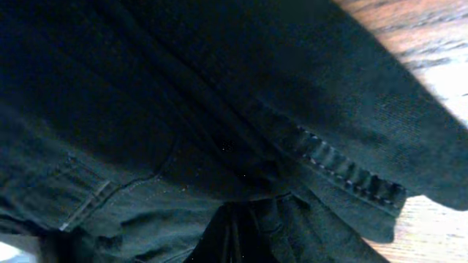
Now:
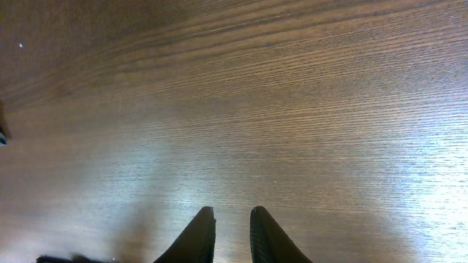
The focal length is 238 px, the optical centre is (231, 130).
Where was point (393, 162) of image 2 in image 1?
out of view
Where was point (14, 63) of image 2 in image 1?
out of view
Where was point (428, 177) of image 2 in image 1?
out of view
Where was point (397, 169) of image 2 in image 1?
out of view
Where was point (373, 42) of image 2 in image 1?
out of view
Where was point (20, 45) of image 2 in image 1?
out of view
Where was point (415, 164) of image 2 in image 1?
out of view
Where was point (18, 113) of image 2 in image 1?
out of view
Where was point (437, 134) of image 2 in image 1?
out of view
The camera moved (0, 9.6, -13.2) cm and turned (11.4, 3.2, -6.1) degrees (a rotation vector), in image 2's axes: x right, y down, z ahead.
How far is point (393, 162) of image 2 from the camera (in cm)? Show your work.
In image 1: out of view, so can't triangulate
Depth by eye ≈ 20.9 cm
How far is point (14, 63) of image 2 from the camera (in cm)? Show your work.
In image 1: out of view, so can't triangulate
Depth by eye ≈ 33.2 cm
